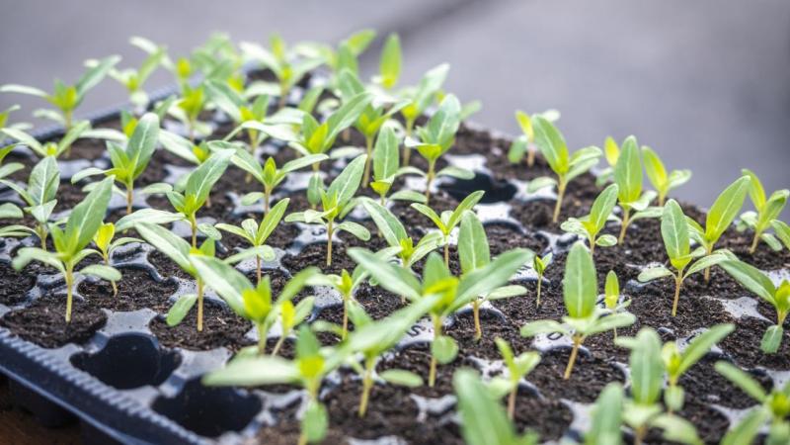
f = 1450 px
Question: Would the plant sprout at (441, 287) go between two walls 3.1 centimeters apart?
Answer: Nope

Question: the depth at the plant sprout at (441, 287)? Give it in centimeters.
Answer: Approx. 45.0 centimeters

